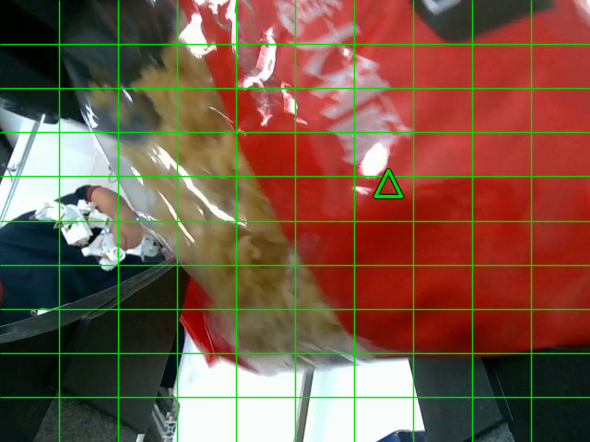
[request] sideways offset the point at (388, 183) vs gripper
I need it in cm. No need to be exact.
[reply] right by 2
